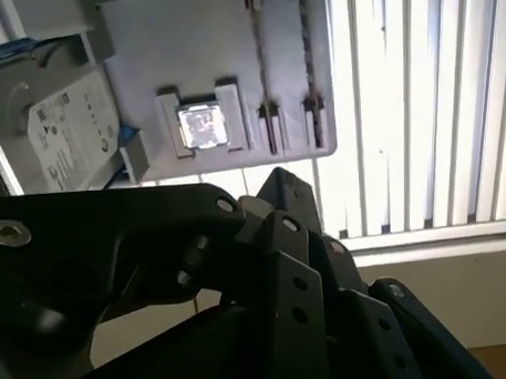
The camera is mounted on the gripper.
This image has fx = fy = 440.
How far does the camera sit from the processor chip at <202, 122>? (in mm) About 343 millimeters.
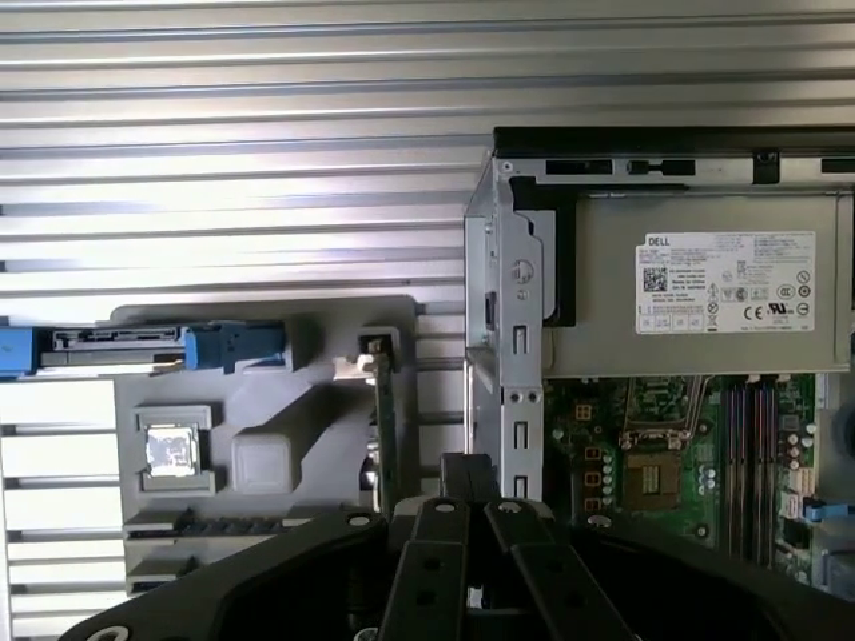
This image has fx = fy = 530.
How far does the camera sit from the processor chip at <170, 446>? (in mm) About 362 millimeters.
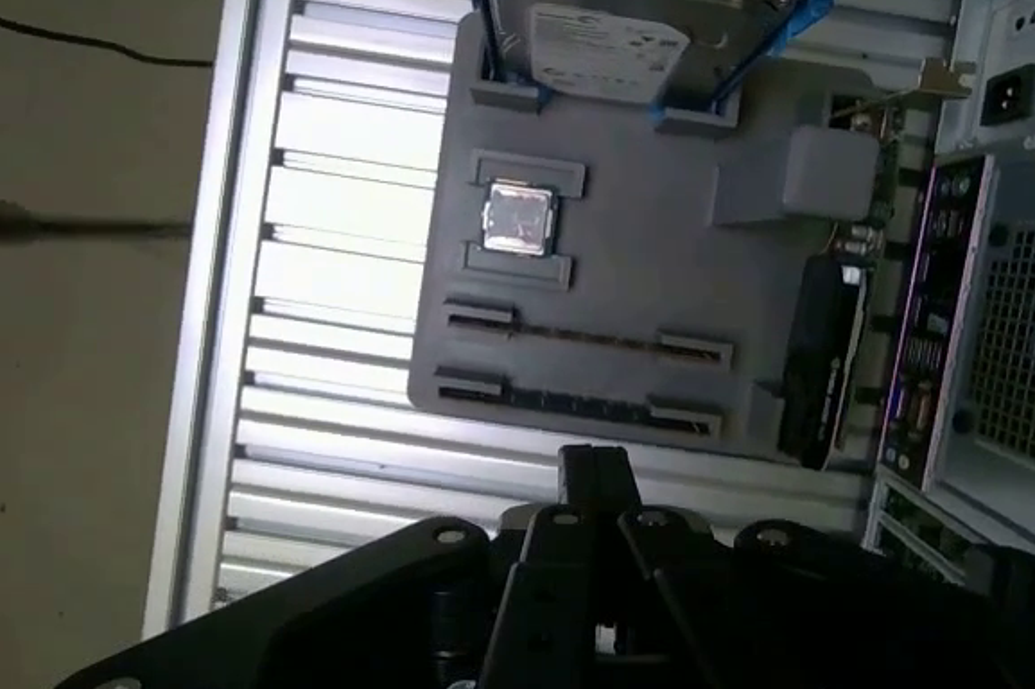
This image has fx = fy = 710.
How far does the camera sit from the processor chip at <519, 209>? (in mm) About 353 millimeters.
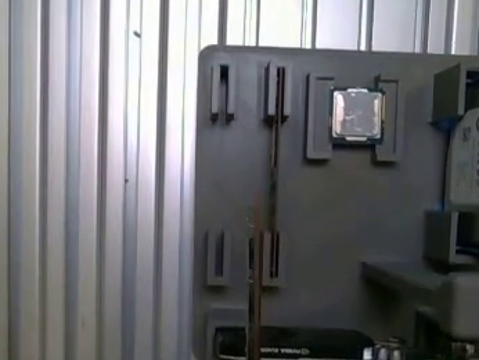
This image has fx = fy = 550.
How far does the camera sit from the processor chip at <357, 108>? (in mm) About 356 millimeters.
